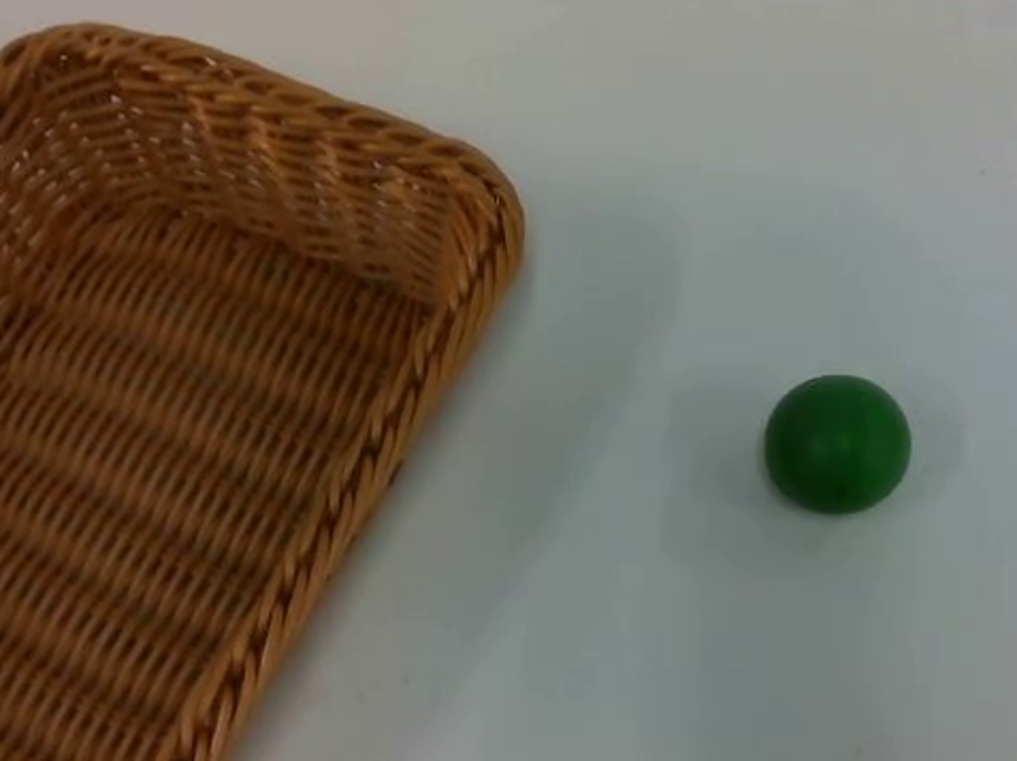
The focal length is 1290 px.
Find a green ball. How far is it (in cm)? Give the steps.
Pixel: (838, 442)
Opposite edges: (762, 445), (911, 445)
Apparent size = 911 - 762 = 149 px
Actual size ≈ 4.4 cm
Depth = focal length · actual size / apparent size = 1290 · 4.4 / 149 = 38.1 cm
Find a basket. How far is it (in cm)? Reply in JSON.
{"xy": [450, 263], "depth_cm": 39.5}
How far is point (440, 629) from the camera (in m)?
0.399
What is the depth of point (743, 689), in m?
0.389
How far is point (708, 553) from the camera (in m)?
0.406
